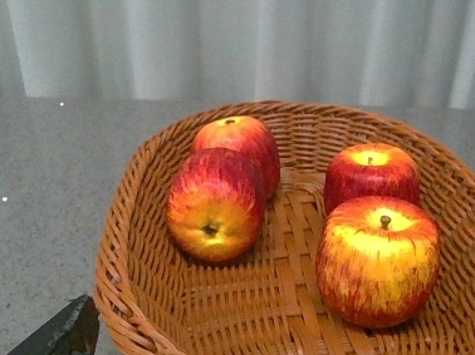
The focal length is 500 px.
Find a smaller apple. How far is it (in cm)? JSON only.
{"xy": [371, 168], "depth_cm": 33.4}
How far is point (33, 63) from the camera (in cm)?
64.8
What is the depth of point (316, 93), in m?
0.698
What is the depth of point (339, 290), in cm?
26.9
